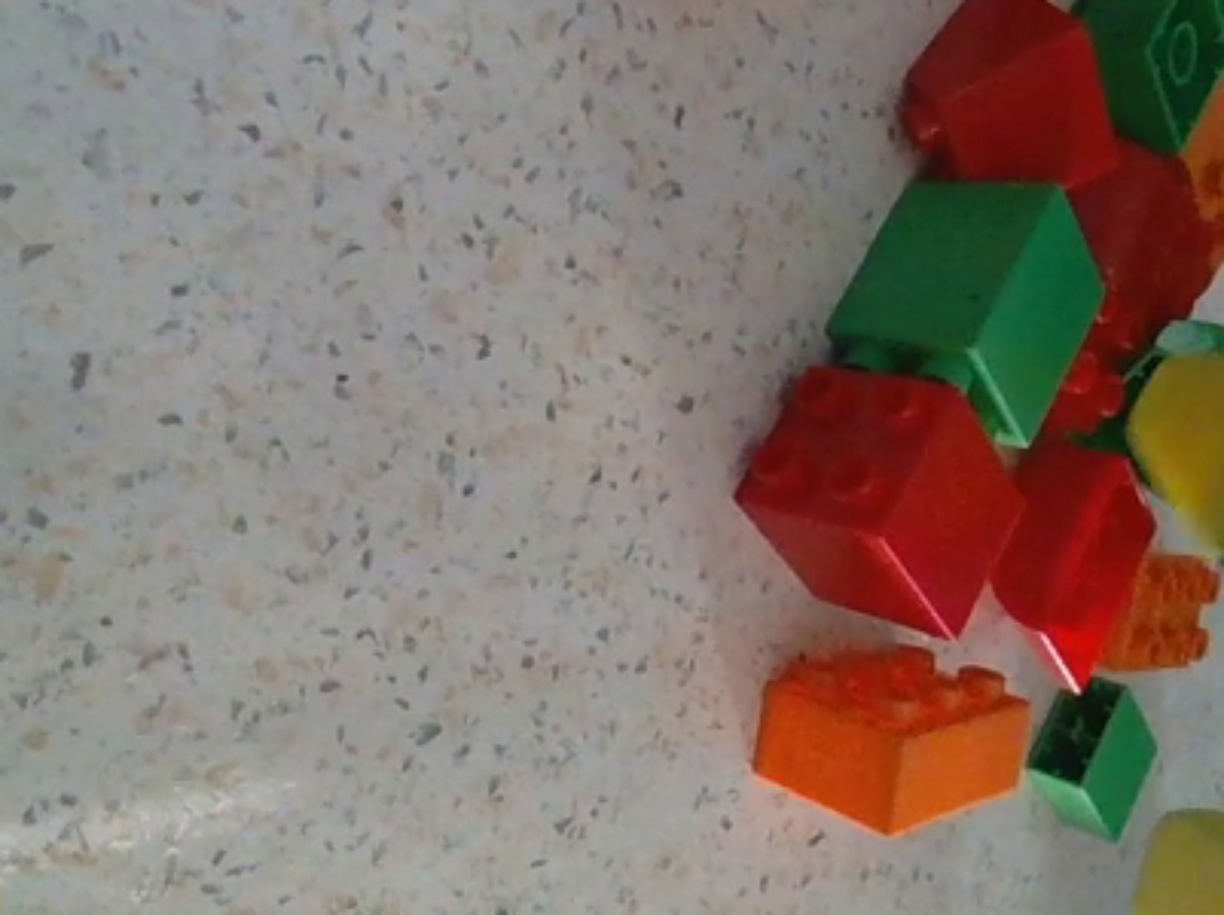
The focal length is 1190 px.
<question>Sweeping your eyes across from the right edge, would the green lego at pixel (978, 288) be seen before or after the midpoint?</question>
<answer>before</answer>
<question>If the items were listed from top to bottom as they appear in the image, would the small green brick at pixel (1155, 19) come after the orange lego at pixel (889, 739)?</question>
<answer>no</answer>
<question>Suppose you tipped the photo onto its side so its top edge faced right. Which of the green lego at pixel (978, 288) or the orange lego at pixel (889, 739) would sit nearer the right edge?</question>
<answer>the green lego</answer>
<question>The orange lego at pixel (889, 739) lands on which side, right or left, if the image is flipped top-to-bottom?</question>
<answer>right</answer>
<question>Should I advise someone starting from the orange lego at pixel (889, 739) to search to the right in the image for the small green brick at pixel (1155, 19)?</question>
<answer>yes</answer>
